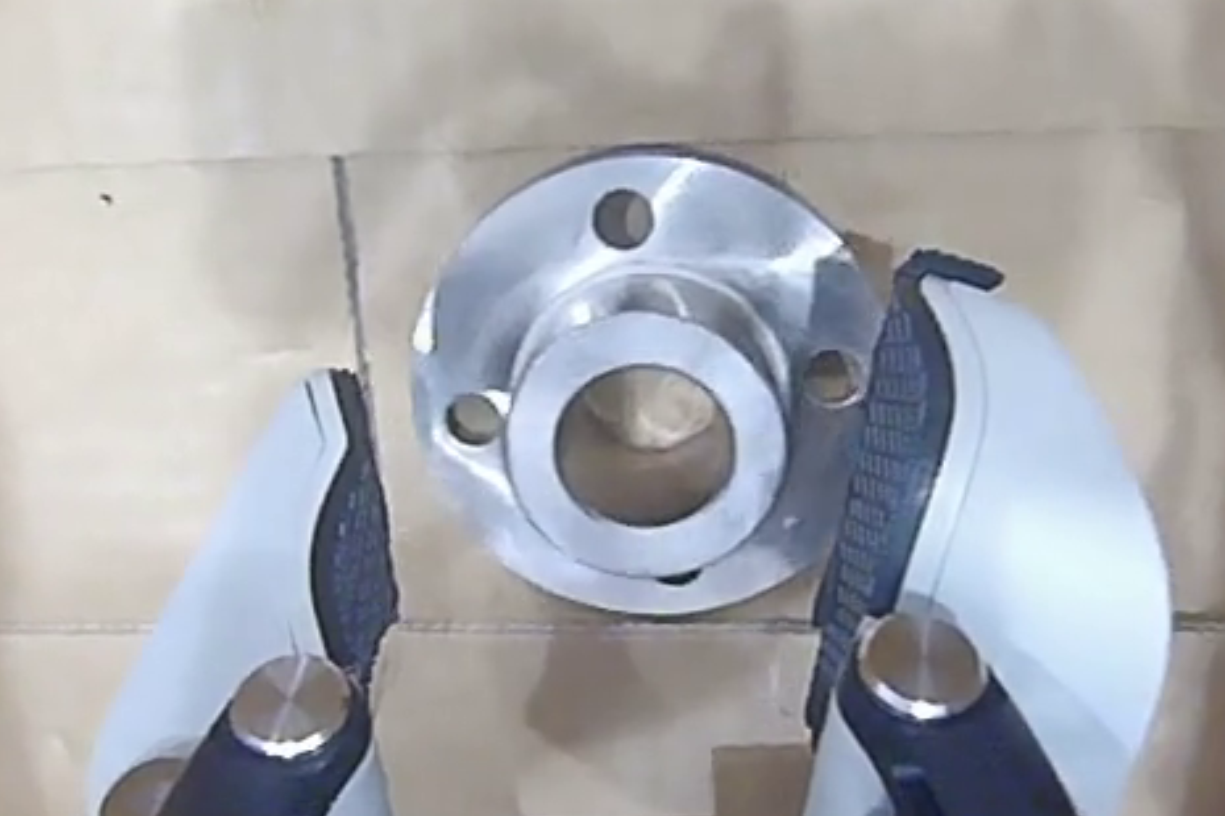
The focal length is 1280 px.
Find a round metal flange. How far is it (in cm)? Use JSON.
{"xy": [644, 351], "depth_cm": 13.5}
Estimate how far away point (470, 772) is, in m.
0.18
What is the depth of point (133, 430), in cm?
16.4
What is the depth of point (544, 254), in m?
0.14
